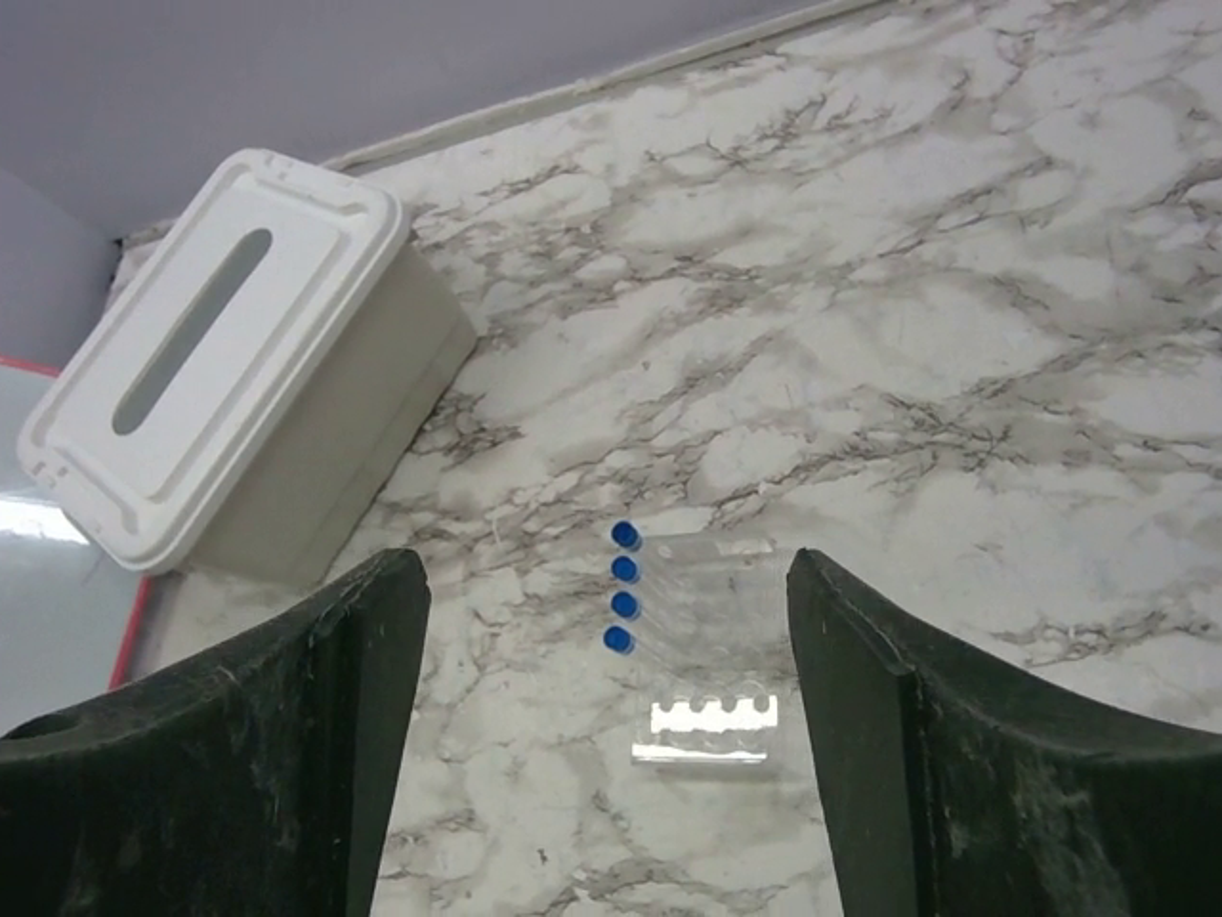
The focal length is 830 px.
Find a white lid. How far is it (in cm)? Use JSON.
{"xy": [159, 411], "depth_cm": 53.4}
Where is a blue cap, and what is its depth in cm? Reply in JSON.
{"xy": [631, 543], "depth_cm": 44.9}
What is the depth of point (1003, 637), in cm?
44.0
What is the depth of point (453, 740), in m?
0.54
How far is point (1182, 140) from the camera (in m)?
0.51
